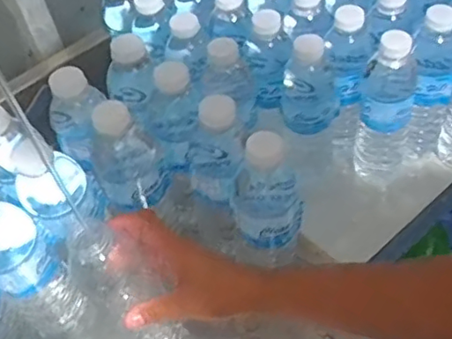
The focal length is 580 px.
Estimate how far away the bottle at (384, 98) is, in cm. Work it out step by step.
Endpoints: (398, 30), (375, 183)
Actual span ≈ 17.7 cm
Apparent span = √((398 - 375)² + (183 - 30)²) = 155 px
Distance = focal length × actual span / apparent span = 580 × 17.7 / 155 = 66.2 cm
